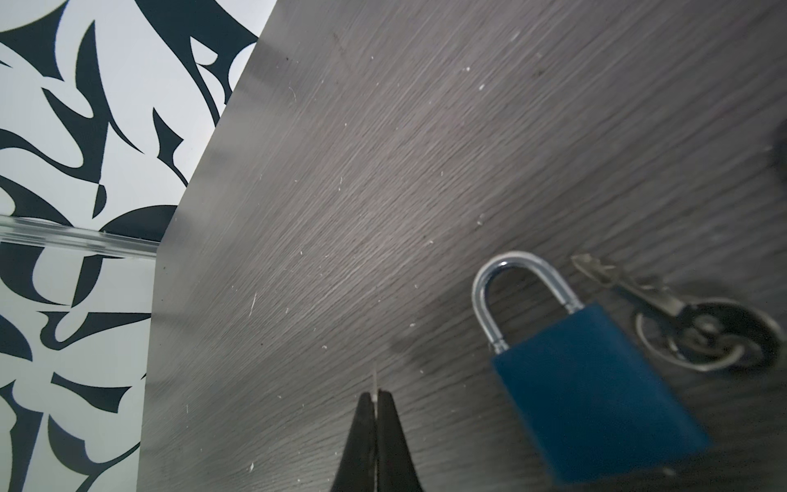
Which image half, left or right, should the arm drop a lid in so it shares a side with the shackle?
right

If someone blew on the shackle from the side facing the middle of the photo, which way would it drift in the image, right or left?
right

